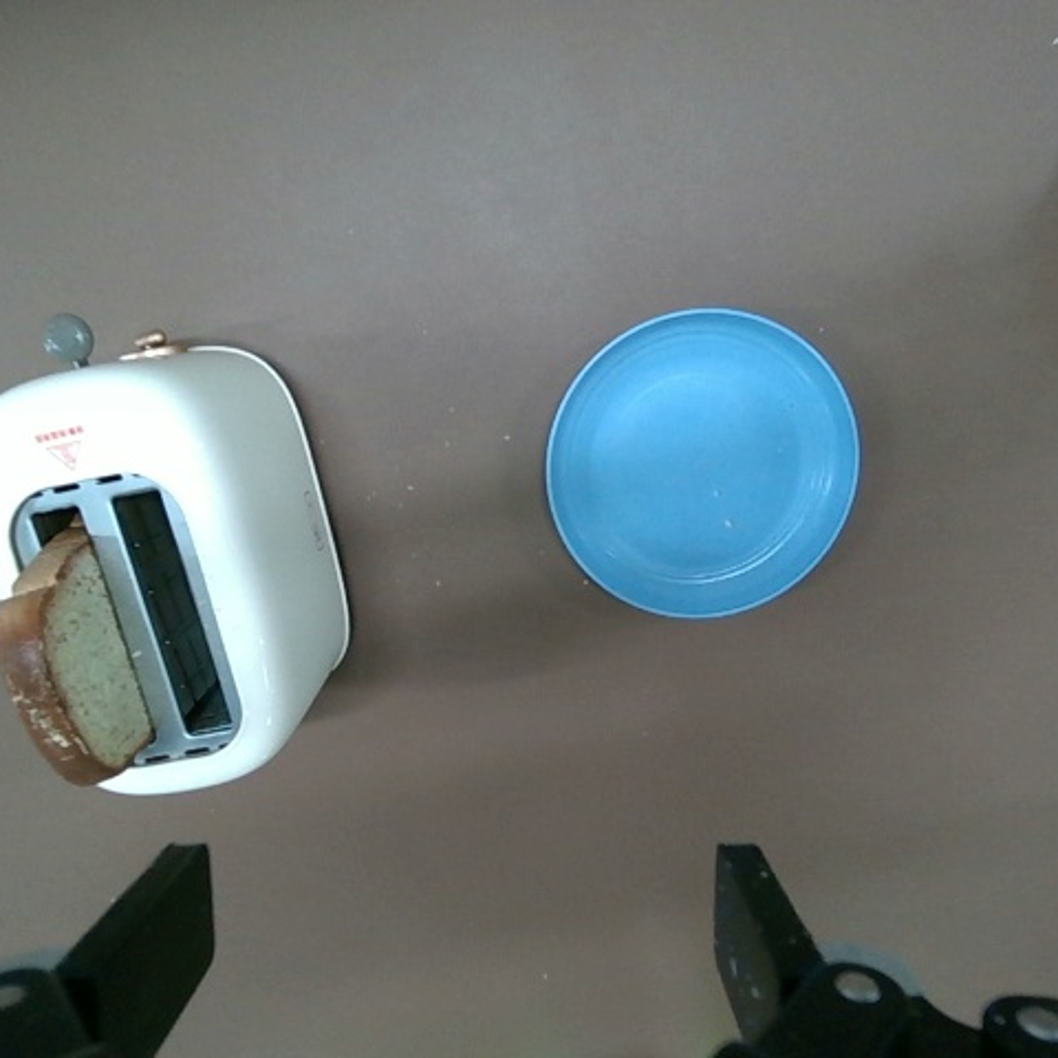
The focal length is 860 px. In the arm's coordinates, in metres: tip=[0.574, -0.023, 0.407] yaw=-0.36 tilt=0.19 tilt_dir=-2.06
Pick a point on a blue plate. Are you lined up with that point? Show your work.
Blue plate: at (702, 446)
Going straight down, the gripper lands at: (519, 459)
Error right in the image ≈ 0.118 m
Error up in the image ≈ 0.008 m
Image right, in the arm's axes = (cos(yaw), sin(yaw)) = (cos(-0.36), sin(-0.36)) = (0.936, -0.352)
Image up, in the arm's axes = (-sin(yaw), cos(yaw)) = (0.352, 0.936)
Move = error right · image right + error up · image up = 0.118 · (0.936, -0.352) + 0.008 · (0.352, 0.936) = (0.113, -0.034) m
Goal = tip + move = (0.574, -0.023) + (0.113, -0.034) = (0.687, -0.057) m
Distance to move = √(0.113² + (-0.034)²) = 0.118 m
Lined up (within 0.02 m)? 0.118 ≥ 0.02, so no
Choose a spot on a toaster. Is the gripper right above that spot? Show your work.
Toaster: at (173, 446)
Going straight down, the gripper lands at: (519, 459)
Error right in the image ≈ -0.159 m
Error up in the image ≈ 0.039 m
Image right, in the arm's axes = (cos(yaw), sin(yaw)) = (cos(-0.36), sin(-0.36)) = (0.936, -0.352)
Image up, in the arm's axes = (-sin(yaw), cos(yaw)) = (0.352, 0.936)
Move = error right · image right + error up · image up = -0.159 · (0.936, -0.352) + 0.039 · (0.352, 0.936) = (-0.135, 0.092) m
Goal = tip + move = (0.574, -0.023) + (-0.135, 0.092) = (0.439, 0.069) m
Distance to move = √((-0.135)² + 0.092²) = 0.163 m
Lined up (within 0.02 m)? 0.163 ≥ 0.02, so no
